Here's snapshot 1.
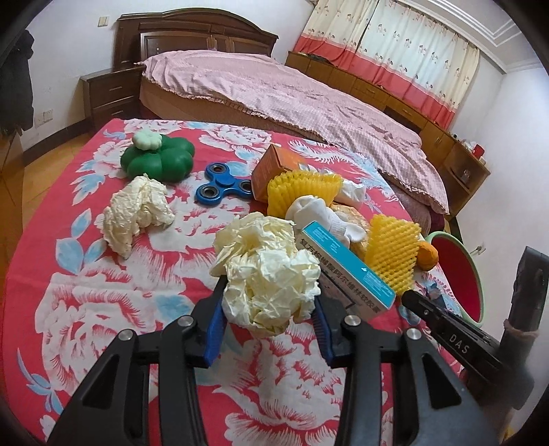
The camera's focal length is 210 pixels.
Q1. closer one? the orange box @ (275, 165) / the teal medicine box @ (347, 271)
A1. The teal medicine box

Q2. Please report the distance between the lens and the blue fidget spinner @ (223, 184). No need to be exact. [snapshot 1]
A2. 0.22 m

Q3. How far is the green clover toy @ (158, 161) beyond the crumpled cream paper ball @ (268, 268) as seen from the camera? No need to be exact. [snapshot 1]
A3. 0.10 m

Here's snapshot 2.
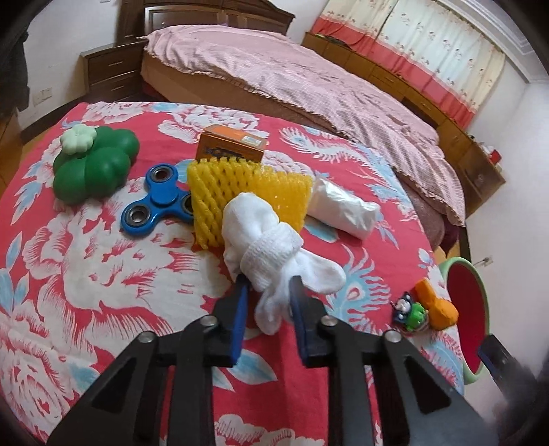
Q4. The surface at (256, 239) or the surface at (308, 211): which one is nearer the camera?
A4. The surface at (256, 239)

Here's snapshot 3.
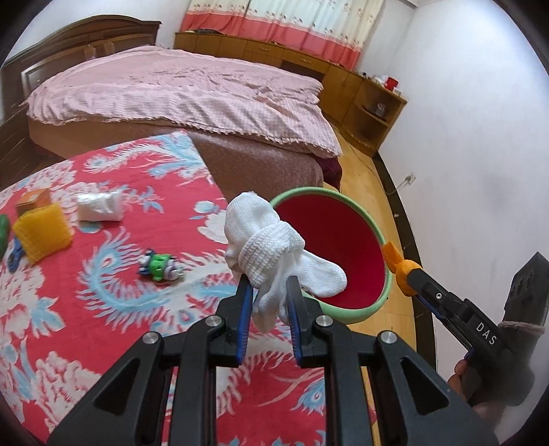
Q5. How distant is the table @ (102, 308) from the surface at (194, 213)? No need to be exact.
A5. 0.16 m

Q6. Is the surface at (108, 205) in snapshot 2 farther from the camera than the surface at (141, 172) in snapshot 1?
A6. No

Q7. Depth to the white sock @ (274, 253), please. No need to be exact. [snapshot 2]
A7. 0.11 m

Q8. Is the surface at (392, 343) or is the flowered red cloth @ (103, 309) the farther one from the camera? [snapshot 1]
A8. The flowered red cloth @ (103, 309)

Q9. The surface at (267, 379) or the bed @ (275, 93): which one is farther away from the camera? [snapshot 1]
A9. The bed @ (275, 93)

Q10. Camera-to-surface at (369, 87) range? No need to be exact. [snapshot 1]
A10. 2.21 m

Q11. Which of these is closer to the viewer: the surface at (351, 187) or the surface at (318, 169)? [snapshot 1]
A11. The surface at (351, 187)

